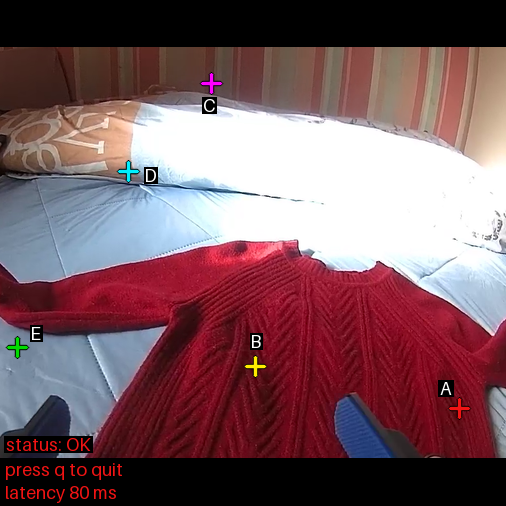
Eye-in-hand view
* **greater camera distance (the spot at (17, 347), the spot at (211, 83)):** the spot at (211, 83)
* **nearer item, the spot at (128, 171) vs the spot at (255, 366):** the spot at (255, 366)
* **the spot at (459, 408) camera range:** 28 centimetres
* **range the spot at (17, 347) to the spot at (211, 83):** 154 centimetres
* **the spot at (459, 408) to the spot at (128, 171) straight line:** 78 centimetres
